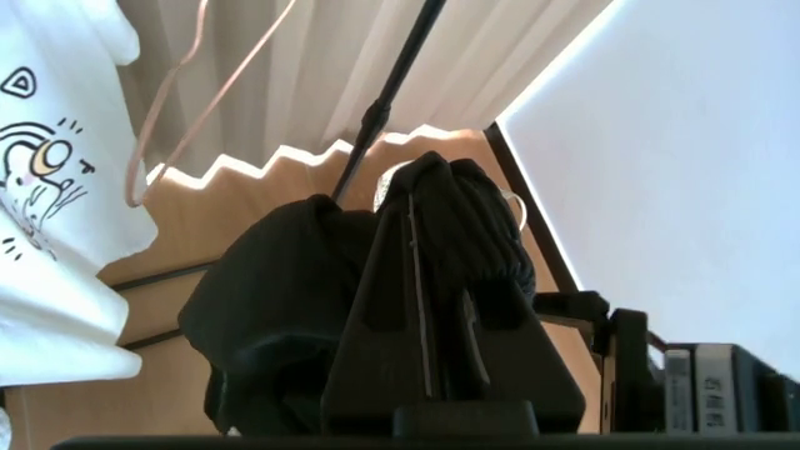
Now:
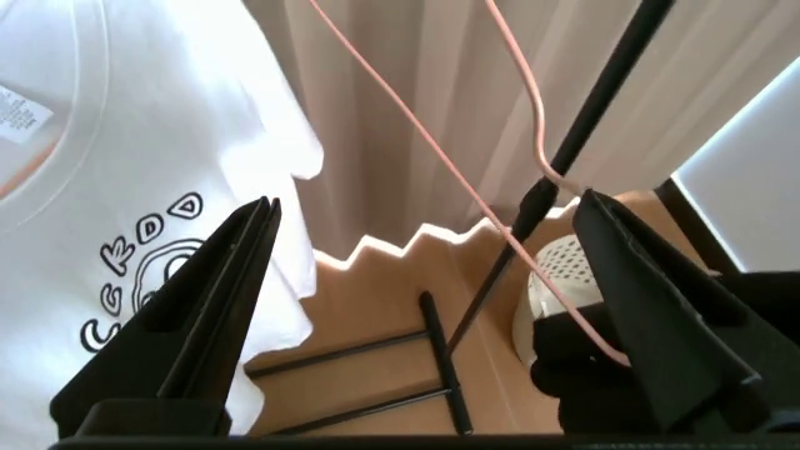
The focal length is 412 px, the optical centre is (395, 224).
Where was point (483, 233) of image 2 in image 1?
[337, 155]
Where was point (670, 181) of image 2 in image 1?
[495, 125]
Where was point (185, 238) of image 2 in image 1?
[22, 121]
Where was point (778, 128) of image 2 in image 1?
[568, 86]
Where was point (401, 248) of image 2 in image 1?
[259, 168]
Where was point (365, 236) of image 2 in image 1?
[222, 156]
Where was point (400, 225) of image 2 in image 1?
[258, 146]
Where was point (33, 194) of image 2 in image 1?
out of view
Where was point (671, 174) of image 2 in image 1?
[496, 118]
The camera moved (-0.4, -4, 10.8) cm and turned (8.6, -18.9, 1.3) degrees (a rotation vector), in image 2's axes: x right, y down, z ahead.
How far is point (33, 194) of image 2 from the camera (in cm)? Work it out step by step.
Same point in image 1: out of view, so can't triangulate
Depth by eye ≈ 25.9 cm
